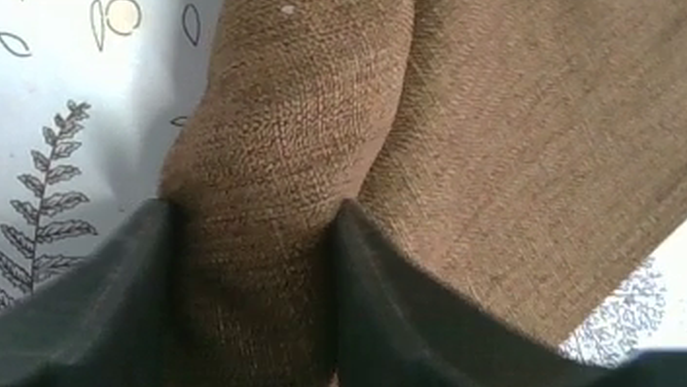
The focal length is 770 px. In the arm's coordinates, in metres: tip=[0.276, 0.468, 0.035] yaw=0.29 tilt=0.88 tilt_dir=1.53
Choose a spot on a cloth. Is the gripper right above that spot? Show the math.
Cloth: at (532, 105)
Going straight down, the gripper lands at: (250, 217)
Gap right in the image ≈ 0.080 m
Gap up in the image ≈ 0.021 m
Image right, in the arm's axes = (cos(yaw), sin(yaw)) = (cos(0.29), sin(0.29)) = (0.958, 0.286)
Image up, in the arm's axes = (-sin(yaw), cos(yaw)) = (-0.286, 0.958)
Move = gap right × image right + gap up × image up = 0.080 × (0.958, 0.286) + 0.021 × (-0.286, 0.958) = (0.071, 0.043) m
New position = tip + move = (0.276, 0.468) + (0.071, 0.043) = (0.347, 0.511) m
Length of the move = √(0.071² + 0.043²) = 0.083 m
Lined up (within 0.02 m)? 0.083 ≥ 0.02, so no
